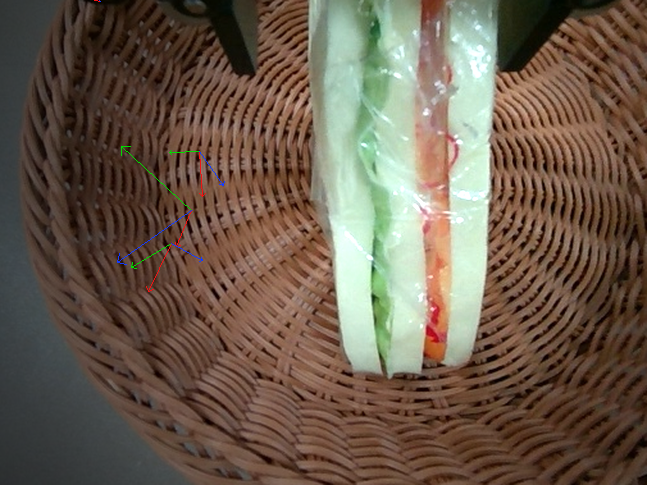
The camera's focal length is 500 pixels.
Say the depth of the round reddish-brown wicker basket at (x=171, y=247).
~8.2 in
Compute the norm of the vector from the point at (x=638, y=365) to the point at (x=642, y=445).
~1.4 in
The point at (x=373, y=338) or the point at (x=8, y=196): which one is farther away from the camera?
the point at (x=8, y=196)
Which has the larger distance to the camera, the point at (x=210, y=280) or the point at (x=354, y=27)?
the point at (x=210, y=280)
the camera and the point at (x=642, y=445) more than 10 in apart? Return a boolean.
false
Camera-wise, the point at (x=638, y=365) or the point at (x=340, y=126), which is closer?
the point at (x=340, y=126)
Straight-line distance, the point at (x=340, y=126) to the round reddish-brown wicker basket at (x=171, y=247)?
~3.9 in
